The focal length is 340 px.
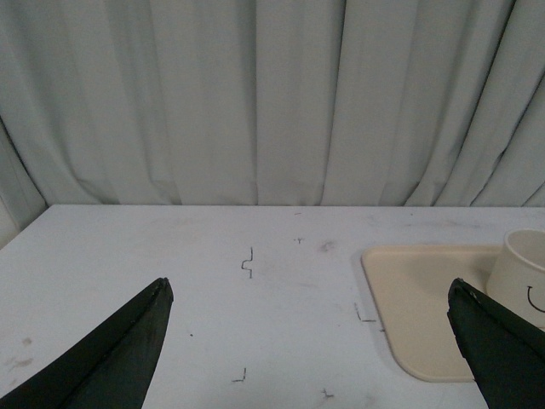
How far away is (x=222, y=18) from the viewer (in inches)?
17.69

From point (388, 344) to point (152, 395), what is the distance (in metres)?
0.258

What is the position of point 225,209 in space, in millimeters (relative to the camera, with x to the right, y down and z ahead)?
(-87, -1, 633)

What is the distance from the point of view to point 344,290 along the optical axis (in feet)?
1.501

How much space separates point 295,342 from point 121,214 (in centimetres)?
40.4

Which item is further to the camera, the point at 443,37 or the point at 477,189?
the point at 477,189

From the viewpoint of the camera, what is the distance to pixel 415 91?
510mm

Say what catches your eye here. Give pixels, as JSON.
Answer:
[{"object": "plate", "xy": [418, 315]}]

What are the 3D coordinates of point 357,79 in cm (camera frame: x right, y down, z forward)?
(12.3, -18.7, 48.8)

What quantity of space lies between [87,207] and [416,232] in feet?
1.962

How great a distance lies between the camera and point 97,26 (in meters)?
0.444

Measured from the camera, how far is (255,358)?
36.9cm

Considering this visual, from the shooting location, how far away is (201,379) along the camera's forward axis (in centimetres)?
34.6

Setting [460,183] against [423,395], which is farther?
[460,183]

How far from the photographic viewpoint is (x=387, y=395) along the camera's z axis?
0.333 metres

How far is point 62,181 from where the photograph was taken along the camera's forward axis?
0.601 metres

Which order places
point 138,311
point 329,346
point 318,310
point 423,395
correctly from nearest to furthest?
1. point 138,311
2. point 423,395
3. point 329,346
4. point 318,310

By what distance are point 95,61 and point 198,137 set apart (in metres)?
0.174
